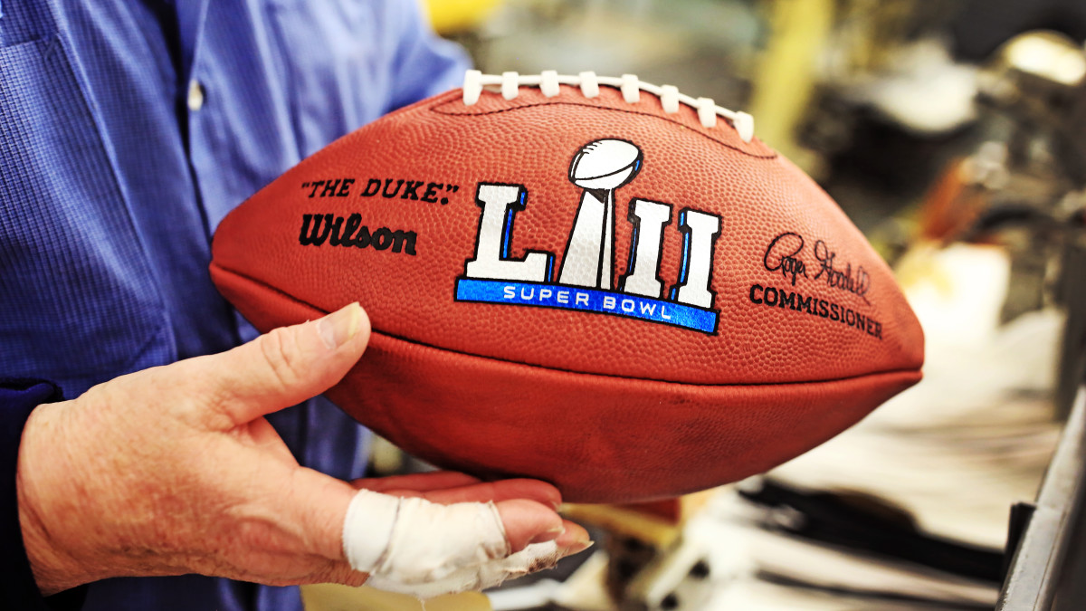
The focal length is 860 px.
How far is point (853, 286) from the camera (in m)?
0.341
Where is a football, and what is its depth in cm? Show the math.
Position in the image: (580, 288)
Endpoints: (222, 223), (922, 348)
Size in pixels = sqrt((922 - 222)^2 + (348 - 223)^2) = 711 px
Physical size ≈ 26.4 cm
Depth = focal length * physical size / size in pixels = 860 * 26.4 / 711 = 31.9 cm
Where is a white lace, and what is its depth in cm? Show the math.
Position in the image: (592, 91)
Endpoints: (463, 74), (753, 118)
Size in pixels = sqrt((753 - 463)^2 + (118 - 74)^2) = 293 px
Physical size ≈ 11.9 cm
Depth = focal length * physical size / size in pixels = 860 * 11.9 / 293 = 34.9 cm
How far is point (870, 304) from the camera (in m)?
0.346
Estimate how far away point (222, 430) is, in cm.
27.6
